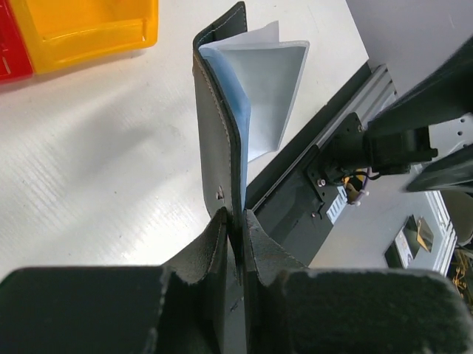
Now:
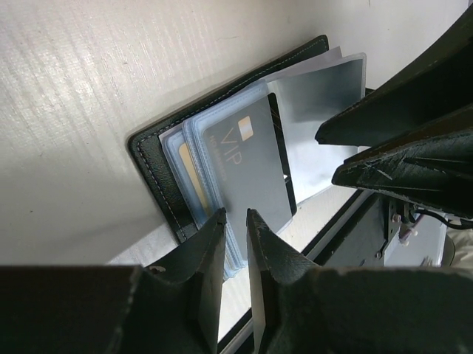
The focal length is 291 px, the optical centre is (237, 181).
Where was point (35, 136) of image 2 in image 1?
[20, 176]
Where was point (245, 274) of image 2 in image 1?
[166, 233]
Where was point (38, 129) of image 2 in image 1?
[20, 172]
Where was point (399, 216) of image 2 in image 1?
[323, 181]
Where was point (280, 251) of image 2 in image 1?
on the gripper
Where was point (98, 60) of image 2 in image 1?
[39, 140]
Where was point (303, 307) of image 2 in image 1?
on the gripper
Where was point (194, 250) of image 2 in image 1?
on the gripper
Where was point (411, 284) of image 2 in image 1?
on the gripper
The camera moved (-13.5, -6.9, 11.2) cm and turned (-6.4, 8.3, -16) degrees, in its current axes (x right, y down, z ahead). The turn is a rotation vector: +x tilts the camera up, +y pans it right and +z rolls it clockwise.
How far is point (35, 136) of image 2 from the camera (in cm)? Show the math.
Match in image 1: (20, 176)
Lens distortion: small
Without the rotation = (20, 176) rotated by (6.4, -8.3, 16) degrees = (-43, 65)
Parallax in x = -43 − 35 = -78 px
Pixels from centre = -43 − 237 = -280 px
Depth = (focal length × move right − pixels from centre × move ahead) ÷ parallax = (291 × (-13.5) − (-280) × 11.2) ÷ (-78) = (-3928.5 − (-3136)) ÷ (-78) = -792.5 ÷ (-78) = 10.2 cm
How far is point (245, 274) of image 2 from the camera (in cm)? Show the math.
Match in image 1: (166, 233)
Lens distortion: small
Without the rotation = (166, 233) rotated by (6.4, -8.3, 16) degrees = (113, 174)
Parallax in x = 113 − 245 = -132 px
Pixels from centre = 113 − 237 = -124 px
Depth = (focal length × move right − pixels from centre × move ahead) ÷ parallax = (291 × (-13.5) − (-124) × 11.2) ÷ (-132) = (-3928.5 − (-1388.8)) ÷ (-132) = -2539.7 ÷ (-132) = 19.2 cm
